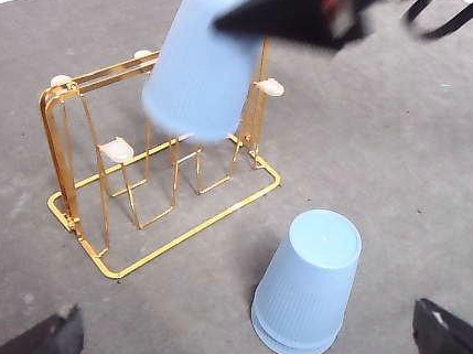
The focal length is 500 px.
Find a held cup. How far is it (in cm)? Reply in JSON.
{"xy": [200, 54], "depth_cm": 30.9}
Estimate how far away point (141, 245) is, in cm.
51.3
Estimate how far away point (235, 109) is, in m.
0.34
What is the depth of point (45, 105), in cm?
38.8
